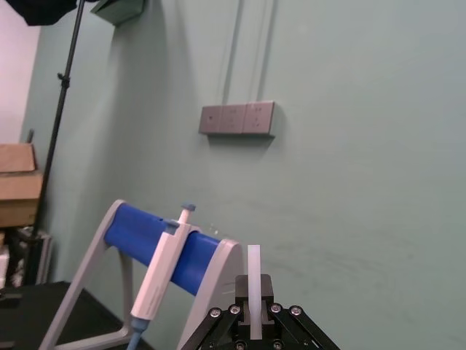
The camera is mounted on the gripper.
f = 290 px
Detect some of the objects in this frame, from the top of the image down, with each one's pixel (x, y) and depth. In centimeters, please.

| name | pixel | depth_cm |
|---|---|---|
| wall power socket | [252, 119] | 78.6 |
| cardboard box | [20, 186] | 153.1 |
| black light stand | [33, 254] | 103.0 |

